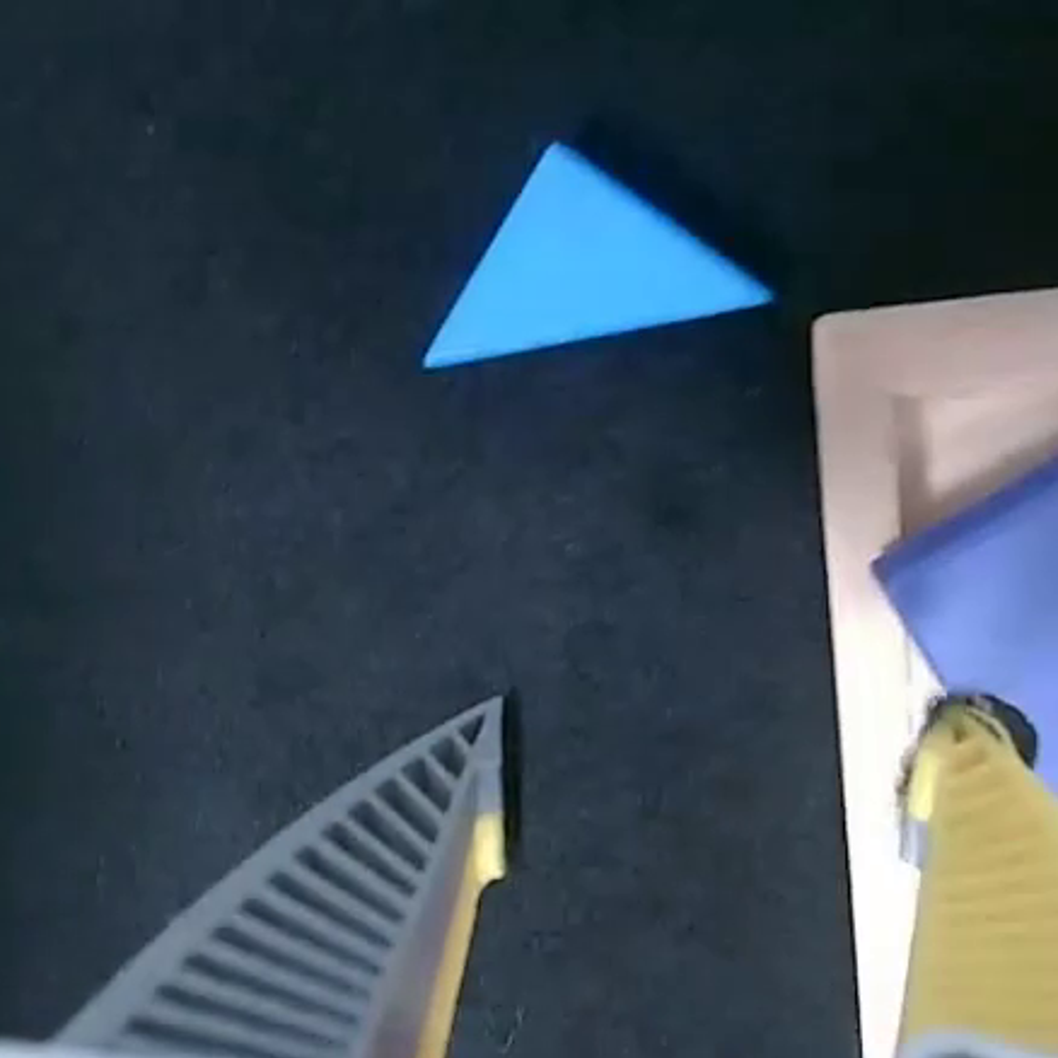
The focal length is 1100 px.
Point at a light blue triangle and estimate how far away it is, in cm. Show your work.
Location: (585, 264)
Opposite edges: (563, 148), (598, 333)
Size in the image = sqrt((598 - 563)**2 + (333 - 148)**2) = 188 px
Real size ~ 2.3 cm
Distance from the camera = focal length * real size / size in the image = 1100 * 2.3 / 188 = 13.5 cm
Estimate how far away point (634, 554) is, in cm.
15.1
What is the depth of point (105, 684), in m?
0.186
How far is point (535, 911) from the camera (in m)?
0.181
